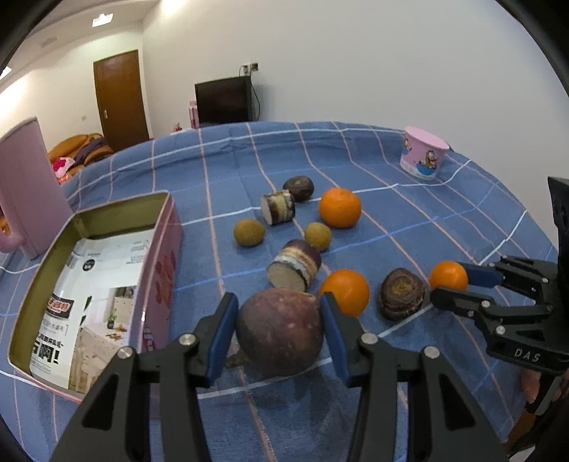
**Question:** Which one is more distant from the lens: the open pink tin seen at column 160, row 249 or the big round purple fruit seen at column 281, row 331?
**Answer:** open pink tin

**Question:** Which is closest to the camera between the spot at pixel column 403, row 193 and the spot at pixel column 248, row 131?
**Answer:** spot at pixel column 403, row 193

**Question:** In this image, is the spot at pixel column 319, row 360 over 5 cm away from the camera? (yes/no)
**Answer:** Yes.

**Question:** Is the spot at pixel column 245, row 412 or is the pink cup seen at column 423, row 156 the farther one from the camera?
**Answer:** pink cup seen at column 423, row 156

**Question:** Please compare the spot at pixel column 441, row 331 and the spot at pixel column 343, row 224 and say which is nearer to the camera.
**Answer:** spot at pixel column 441, row 331

